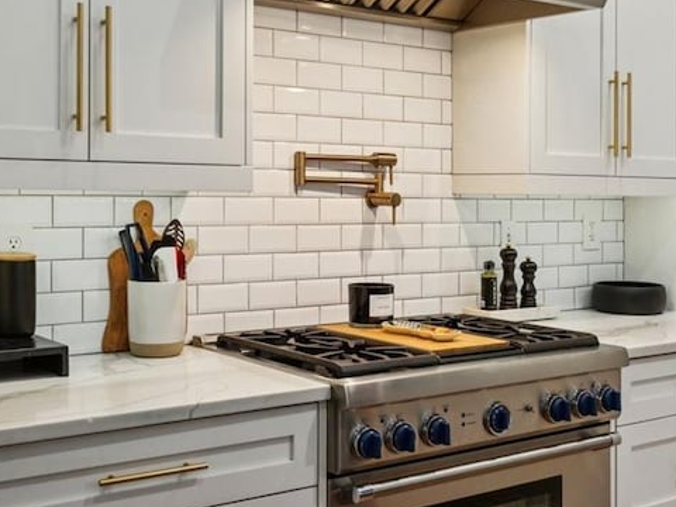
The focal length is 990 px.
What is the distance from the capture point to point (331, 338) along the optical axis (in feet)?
8.48

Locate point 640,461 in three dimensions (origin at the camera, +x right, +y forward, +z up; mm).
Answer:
(855, 2766, -589)

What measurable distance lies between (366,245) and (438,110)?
52 cm

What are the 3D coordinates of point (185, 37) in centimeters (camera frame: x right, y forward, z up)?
(-36, 232, 51)

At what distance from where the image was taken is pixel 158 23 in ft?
7.47

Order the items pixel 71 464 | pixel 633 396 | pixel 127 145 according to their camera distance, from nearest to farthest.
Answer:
pixel 71 464 → pixel 127 145 → pixel 633 396

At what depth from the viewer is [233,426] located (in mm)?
2007

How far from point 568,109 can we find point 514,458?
1202mm

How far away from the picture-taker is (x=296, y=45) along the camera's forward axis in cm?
287

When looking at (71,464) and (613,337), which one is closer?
(71,464)

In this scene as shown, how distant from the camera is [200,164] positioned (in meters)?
2.34

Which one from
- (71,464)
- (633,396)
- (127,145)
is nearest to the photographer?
(71,464)

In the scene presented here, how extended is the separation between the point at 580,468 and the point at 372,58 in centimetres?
136

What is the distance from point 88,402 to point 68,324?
0.61m

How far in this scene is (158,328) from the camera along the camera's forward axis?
96.9 inches

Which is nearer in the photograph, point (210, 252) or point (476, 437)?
point (476, 437)

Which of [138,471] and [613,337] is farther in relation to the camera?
[613,337]

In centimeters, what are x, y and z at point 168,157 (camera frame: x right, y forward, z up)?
(-39, 229, 22)

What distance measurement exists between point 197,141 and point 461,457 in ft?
3.17

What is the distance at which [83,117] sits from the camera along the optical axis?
2.17 m

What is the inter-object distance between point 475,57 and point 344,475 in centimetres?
154

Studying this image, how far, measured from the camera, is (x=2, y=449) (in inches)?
69.2

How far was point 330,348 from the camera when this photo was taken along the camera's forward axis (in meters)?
2.42
